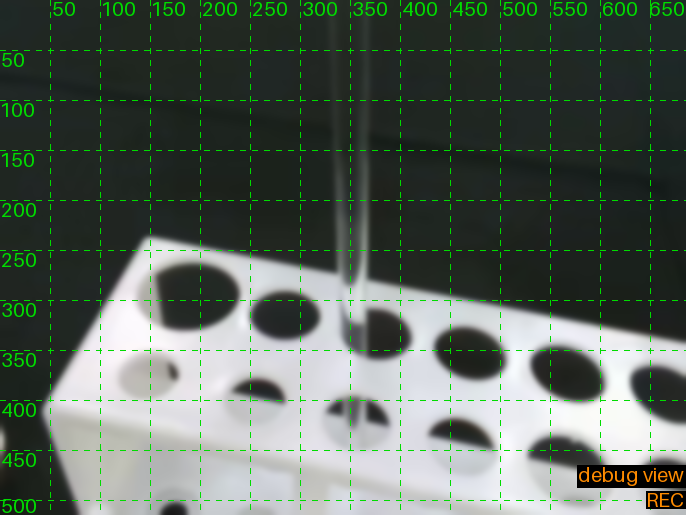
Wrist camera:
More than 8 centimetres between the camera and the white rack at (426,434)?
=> yes
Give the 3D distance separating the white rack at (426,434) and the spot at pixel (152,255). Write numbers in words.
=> ten centimetres
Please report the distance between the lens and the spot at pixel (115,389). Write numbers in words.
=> twenty centimetres
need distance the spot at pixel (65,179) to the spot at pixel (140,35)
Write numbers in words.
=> sixteen centimetres
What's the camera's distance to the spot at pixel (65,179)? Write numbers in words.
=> forty centimetres
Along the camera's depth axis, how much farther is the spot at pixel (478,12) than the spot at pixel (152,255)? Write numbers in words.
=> thirty-three centimetres
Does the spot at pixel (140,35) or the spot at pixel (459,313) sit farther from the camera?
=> the spot at pixel (140,35)
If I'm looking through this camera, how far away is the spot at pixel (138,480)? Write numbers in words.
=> twenty-seven centimetres
